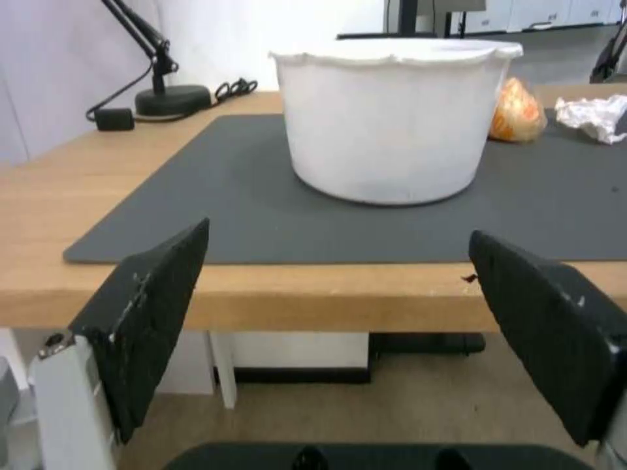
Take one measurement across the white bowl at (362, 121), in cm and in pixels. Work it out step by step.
Physical span ≈ 17.5 cm
Edges: (284, 121), (490, 121)
Apparent span = 490 - 284 = 206 px
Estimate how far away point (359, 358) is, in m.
1.09
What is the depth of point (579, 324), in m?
0.07
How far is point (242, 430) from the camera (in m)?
1.00
